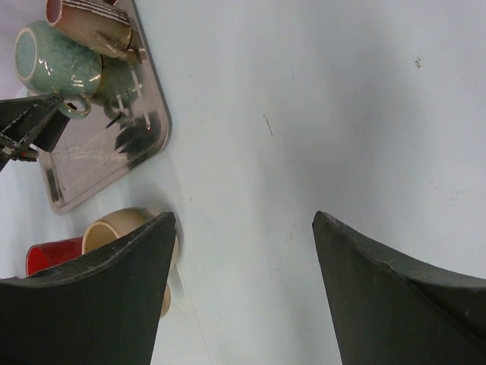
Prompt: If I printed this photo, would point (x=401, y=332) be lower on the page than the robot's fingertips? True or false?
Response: True.

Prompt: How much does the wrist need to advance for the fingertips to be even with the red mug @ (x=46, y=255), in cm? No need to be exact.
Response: 11

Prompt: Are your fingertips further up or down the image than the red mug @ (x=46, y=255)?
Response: Up.

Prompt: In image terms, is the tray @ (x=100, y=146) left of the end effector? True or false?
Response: True.

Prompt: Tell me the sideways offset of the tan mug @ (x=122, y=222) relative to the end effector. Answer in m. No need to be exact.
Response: left: 0.14

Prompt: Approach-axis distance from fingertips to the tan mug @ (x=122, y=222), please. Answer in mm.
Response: 95

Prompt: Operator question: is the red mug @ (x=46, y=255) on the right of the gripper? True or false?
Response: False.

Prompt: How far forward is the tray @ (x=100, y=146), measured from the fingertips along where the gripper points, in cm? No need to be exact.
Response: 26

